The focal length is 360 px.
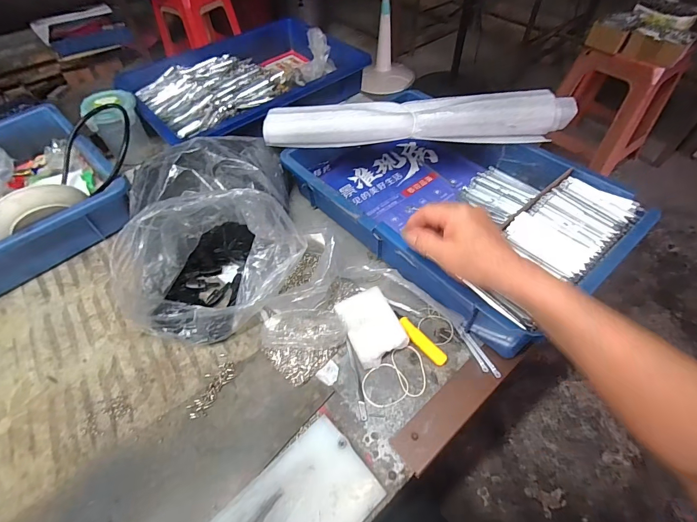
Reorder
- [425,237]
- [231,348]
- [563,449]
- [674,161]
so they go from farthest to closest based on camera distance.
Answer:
1. [674,161]
2. [563,449]
3. [231,348]
4. [425,237]

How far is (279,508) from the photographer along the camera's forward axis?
31.7 centimetres

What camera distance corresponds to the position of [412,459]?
345mm

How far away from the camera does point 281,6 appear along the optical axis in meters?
1.993

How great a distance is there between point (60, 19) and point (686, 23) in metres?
2.643

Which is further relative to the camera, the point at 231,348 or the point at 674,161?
the point at 674,161

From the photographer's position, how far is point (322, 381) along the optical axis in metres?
0.396

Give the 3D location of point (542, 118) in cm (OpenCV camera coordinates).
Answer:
(26.7, -19.6, 49.6)

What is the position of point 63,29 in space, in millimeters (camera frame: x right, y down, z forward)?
(-1372, -1114, 1712)

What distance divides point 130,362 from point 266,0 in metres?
2.254

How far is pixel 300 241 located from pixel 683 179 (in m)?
1.723

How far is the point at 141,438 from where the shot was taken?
1.196 feet

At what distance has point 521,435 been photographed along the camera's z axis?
0.922 m

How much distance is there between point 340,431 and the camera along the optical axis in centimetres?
36.1

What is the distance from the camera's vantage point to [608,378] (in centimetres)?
27.4

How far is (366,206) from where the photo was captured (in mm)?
562

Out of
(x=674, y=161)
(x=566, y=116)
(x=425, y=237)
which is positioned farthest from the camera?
(x=674, y=161)

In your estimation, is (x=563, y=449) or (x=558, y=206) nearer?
(x=558, y=206)

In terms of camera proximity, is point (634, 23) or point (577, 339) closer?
point (577, 339)

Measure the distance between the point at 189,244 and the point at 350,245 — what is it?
0.726ft

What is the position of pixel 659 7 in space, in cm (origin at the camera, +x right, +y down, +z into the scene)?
(99.1, -80.8, 115.6)

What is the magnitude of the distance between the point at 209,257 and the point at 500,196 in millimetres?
436

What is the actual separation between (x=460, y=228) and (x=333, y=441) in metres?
0.239
